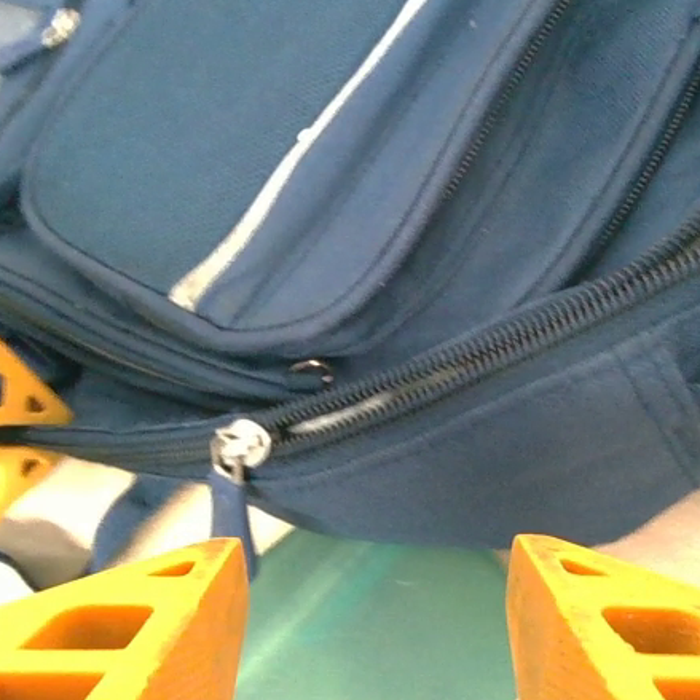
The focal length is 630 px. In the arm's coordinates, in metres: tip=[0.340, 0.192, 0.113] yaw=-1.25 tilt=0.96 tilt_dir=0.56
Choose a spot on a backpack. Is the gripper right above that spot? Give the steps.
Backpack: at (490, 220)
Spot straight below the gripper: (490, 611)
Offset right in the image ≈ 0.016 m
Offset up in the image ≈ 0.090 m
Image right, in the arm's axes = (cos(yaw), sin(yaw)) = (cos(-1.25), sin(-1.25)) = (0.315, -0.949)
Image up, in the arm's axes = (-sin(yaw), cos(yaw)) = (0.949, 0.315)
Move = offset right * image right + offset up * image up = 0.016 * (0.315, -0.949) + 0.090 * (0.949, 0.315) = (0.090, 0.013) m
Goal = tip + move = (0.340, 0.192) + (0.090, 0.013) = (0.430, 0.205) m
Length of the move = sqrt(0.090^2 + 0.013^2) = 0.091 m
Lined up (within 0.02 m)? 0.091 >= 0.02, so no
